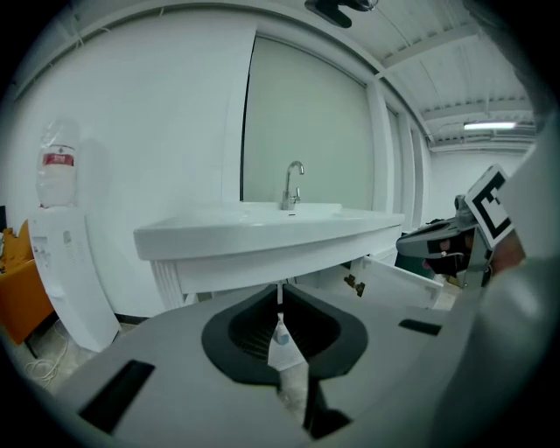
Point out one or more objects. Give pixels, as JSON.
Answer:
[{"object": "water dispenser", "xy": [61, 255]}]

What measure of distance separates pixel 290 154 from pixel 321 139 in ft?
1.218

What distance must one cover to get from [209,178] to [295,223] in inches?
23.26

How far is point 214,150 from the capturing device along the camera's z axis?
0.613 meters

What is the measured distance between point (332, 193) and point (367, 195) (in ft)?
1.925

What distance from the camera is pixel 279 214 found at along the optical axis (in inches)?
26.35

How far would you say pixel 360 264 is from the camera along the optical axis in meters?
0.453

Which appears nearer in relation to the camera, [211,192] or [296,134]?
[211,192]

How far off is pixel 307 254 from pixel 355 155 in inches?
56.07

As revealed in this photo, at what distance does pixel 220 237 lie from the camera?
204 mm

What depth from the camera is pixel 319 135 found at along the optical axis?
39.76 inches

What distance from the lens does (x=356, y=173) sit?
1.256 metres

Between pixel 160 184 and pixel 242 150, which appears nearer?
pixel 160 184

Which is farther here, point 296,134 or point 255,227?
point 296,134

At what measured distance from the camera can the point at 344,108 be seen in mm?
1079

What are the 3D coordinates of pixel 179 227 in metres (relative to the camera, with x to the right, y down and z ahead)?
(-0.149, 0.008, 0.171)

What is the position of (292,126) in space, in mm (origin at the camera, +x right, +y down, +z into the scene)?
(104, -756, 903)

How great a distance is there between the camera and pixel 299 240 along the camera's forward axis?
10.77 inches
